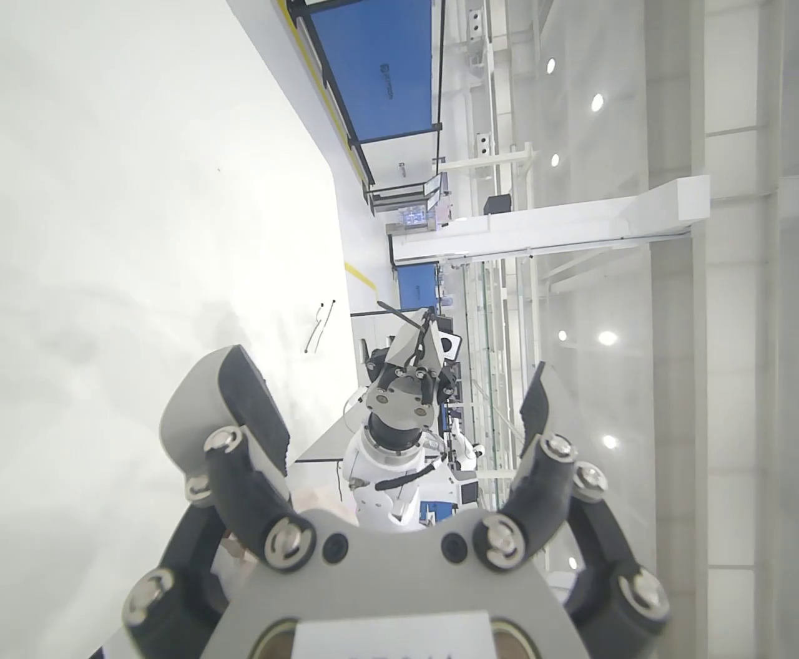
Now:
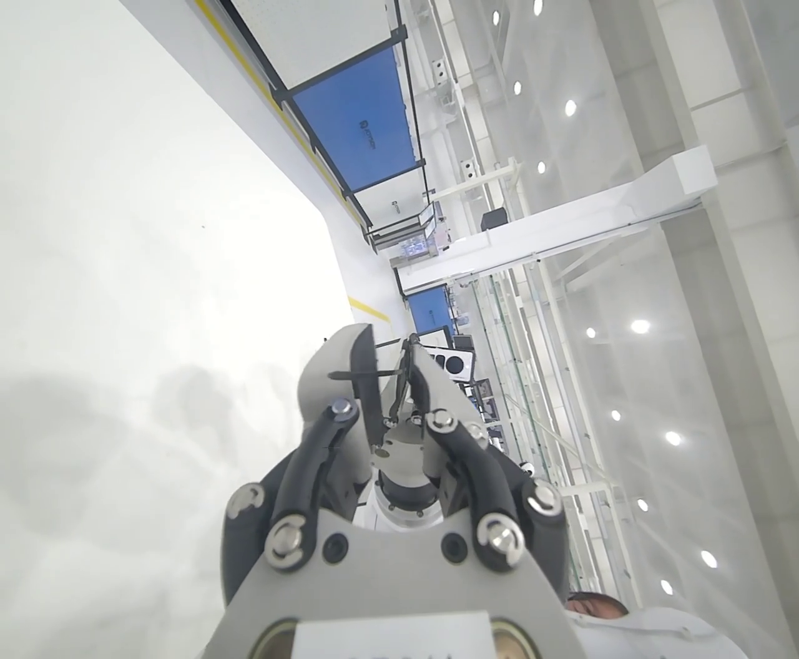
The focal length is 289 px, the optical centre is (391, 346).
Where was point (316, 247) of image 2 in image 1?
[321, 202]
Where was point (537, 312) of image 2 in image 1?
[519, 307]
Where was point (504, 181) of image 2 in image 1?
[516, 166]
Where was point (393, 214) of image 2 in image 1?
[398, 176]
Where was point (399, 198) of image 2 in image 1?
[407, 160]
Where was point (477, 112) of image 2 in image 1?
[504, 81]
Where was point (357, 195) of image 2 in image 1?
[364, 146]
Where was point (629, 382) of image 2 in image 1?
[584, 386]
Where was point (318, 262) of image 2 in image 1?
[320, 219]
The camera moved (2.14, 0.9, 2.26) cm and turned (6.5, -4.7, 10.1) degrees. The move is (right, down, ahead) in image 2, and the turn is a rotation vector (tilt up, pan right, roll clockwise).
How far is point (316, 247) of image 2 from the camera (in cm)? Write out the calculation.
Same point in image 1: (321, 202)
Lens distortion: small
With the camera's turn undone = (321, 202) rotated by (-6.5, 4.7, -10.1) degrees = (328, 254)
Disparity in x = 328 − 316 = 12 px
Pixels from centre = 328 − 391 = -63 px
Depth = (focal length × move right − pixels from centre × move ahead) / disparity = (289 × 2.14 − (-63) × 2.26) / 12 = (618.46 − (-142.38)) / 12 = 760.84 / 12 = 63.4 cm
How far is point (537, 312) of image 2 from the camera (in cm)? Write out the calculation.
Same point in image 1: (519, 307)
Lens distortion: small
With the camera's turn undone = (519, 307) rotated by (-6.5, 4.7, -10.1) degrees = (540, 315)
Disparity in x = 540 − 537 = 3 px, too small to triangulate
Depth ≈ 445.4 cm
